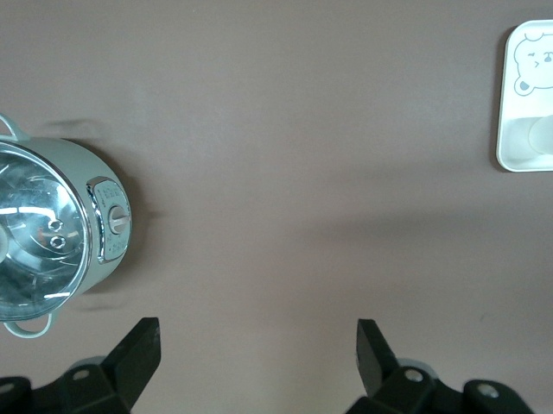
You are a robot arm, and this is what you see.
I'd like the distance from the camera to pixel <36, 84>. Reply in plain English. -> Pixel <36, 84> lies at roughly 521 millimeters from the camera.
Estimate the distance from the camera to pixel <107, 379>. Reply in plain English. -> The distance from the camera to pixel <107, 379> is 105 millimeters.
How far back from the lens is pixel <404, 256>? Reply in plain English. -> Pixel <404, 256> appears at a camera distance of 565 millimeters.
Calculate the distance from pixel <310, 350> to pixel <99, 312>. Reply in plain English. -> Measured point to point, pixel <310, 350> and pixel <99, 312> are 381 millimeters apart.
is pixel <206, 384> closer than 1000 millimeters to the camera -> yep
